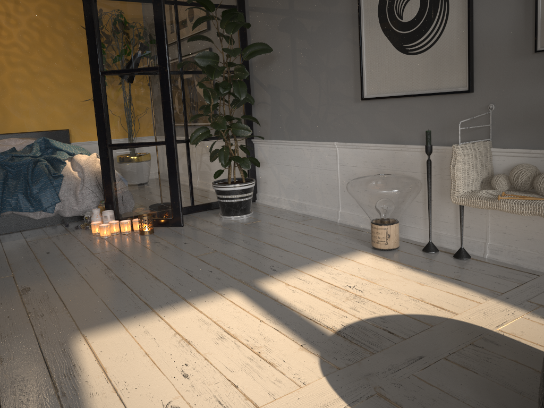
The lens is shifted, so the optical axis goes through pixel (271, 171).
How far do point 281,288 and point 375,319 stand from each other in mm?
533

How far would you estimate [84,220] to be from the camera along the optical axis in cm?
413

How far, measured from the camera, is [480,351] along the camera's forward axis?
161 cm

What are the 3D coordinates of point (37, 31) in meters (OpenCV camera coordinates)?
(-2.85, -1.71, 5.71)

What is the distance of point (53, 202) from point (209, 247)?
1.56m

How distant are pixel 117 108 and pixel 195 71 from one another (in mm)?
790

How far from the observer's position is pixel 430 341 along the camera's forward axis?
1.69 meters

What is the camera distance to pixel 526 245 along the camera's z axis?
235 cm

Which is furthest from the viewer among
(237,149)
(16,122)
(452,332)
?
(16,122)

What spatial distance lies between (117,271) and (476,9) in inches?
95.0

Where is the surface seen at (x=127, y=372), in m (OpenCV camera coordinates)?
(-0.49, 0.69, 1.61)

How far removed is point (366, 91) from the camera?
3102 mm

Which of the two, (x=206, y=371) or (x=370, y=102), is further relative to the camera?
(x=370, y=102)

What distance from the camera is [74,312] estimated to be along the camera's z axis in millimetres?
2146

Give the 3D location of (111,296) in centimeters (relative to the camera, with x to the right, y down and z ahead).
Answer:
(-79, 61, 232)

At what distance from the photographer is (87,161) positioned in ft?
13.6

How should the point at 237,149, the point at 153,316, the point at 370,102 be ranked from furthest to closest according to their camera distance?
the point at 237,149, the point at 370,102, the point at 153,316

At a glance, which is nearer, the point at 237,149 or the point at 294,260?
the point at 294,260

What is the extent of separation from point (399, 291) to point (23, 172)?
3202 millimetres

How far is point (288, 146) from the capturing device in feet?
13.0

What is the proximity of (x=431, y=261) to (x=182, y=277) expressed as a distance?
1.34 metres

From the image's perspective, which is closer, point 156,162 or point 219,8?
point 156,162

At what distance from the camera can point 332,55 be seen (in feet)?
11.0
